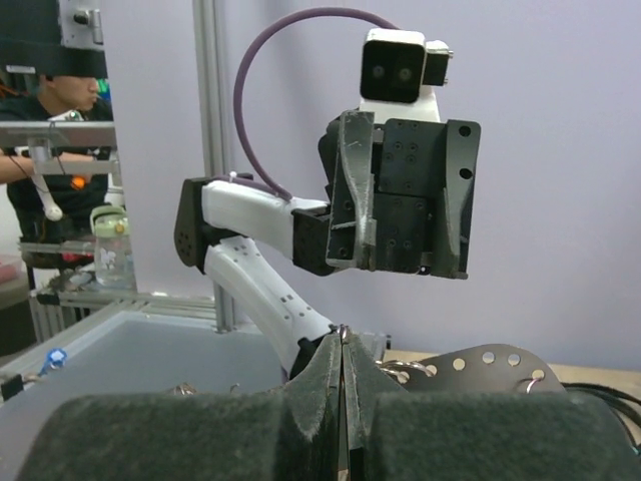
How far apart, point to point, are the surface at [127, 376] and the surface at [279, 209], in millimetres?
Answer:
About 424 millimetres apart.
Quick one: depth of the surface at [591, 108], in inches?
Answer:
Close to 24 inches.
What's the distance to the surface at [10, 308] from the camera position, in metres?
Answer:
Estimated at 2.25 metres.
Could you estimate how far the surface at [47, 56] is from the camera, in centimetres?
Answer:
It's about 102 centimetres away.
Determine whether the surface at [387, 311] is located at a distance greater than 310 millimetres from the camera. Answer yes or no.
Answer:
yes
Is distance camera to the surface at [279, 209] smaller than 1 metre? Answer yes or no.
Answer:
yes
